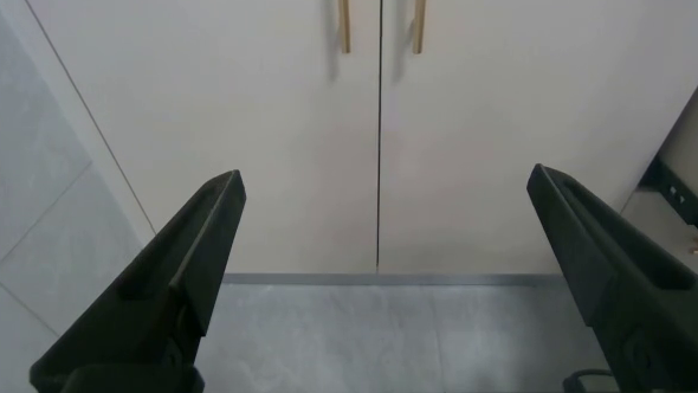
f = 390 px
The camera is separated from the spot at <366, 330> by 76.2 centimeters.
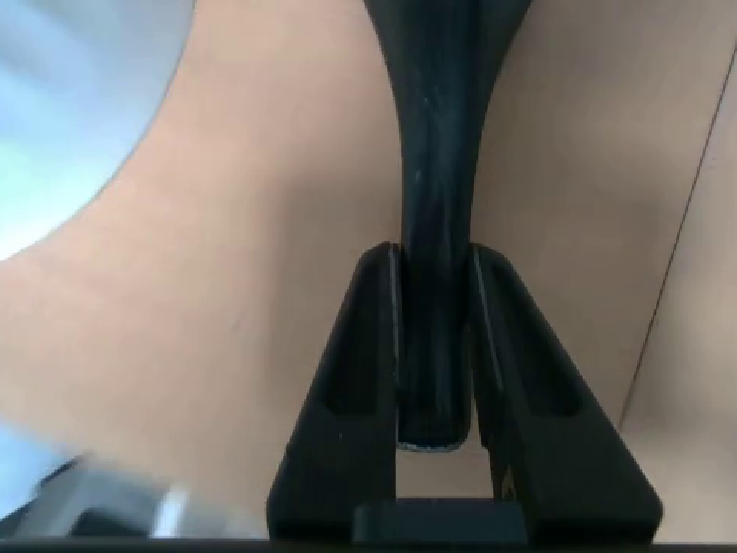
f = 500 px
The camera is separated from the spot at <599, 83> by 13.2 centimeters.
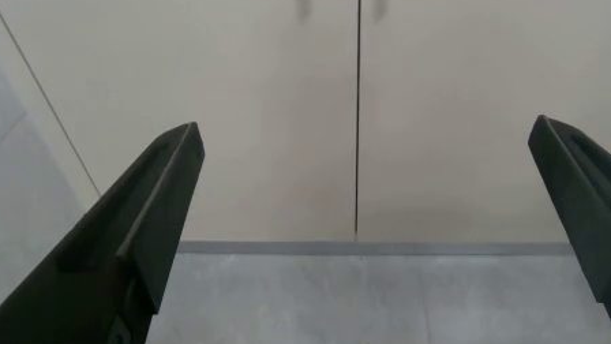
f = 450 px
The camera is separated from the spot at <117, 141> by 59.2 centimeters.
